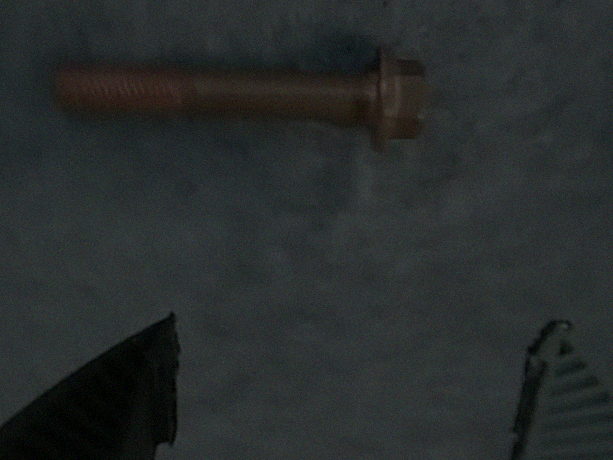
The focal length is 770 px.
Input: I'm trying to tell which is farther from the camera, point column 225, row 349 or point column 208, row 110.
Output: Point column 225, row 349
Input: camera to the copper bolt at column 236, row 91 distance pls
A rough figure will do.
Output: 6in
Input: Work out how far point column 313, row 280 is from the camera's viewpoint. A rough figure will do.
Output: 7in
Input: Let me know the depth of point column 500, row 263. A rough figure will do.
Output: 7in
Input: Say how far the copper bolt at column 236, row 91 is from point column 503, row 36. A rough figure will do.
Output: 2in
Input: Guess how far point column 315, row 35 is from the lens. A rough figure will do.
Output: 6in
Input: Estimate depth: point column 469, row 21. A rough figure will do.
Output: 6in
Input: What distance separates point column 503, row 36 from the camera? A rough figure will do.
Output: 6in
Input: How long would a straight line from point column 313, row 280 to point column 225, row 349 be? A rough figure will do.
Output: 1in
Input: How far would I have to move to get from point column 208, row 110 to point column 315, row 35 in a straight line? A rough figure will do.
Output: 1in
